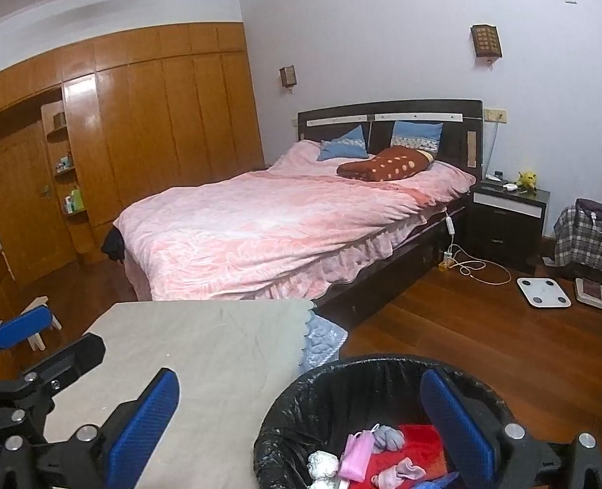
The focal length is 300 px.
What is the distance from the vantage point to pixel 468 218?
66.81 inches

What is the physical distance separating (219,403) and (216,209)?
1.19 m

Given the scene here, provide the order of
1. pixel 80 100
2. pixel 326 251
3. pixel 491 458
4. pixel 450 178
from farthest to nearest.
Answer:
pixel 80 100 > pixel 450 178 > pixel 326 251 > pixel 491 458

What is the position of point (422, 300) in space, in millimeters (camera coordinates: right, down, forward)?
(613, 267, 1406)

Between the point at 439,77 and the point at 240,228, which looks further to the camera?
the point at 439,77

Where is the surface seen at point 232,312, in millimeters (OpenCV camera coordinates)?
(-149, 146, 630)

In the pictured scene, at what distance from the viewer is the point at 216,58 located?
10.347 feet

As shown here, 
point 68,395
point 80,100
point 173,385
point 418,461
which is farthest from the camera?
point 80,100

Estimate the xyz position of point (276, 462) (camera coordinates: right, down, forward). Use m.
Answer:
(-0.027, 0.239, 0.268)

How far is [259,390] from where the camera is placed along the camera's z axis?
0.42m

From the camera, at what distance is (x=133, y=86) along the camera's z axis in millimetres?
2614

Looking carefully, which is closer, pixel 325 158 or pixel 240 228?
pixel 240 228

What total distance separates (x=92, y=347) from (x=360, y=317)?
1.24 m

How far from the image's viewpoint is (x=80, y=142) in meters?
2.39

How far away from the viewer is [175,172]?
127.14 inches

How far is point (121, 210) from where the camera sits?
113.59 inches

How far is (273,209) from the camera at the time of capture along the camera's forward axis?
4.351 ft

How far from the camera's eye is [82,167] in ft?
8.14

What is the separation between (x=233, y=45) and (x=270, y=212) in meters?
3.25

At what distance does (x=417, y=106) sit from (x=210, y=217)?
5.830 feet

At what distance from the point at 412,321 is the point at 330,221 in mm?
595

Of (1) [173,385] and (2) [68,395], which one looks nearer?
(1) [173,385]

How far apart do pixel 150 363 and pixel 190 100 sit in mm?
3422
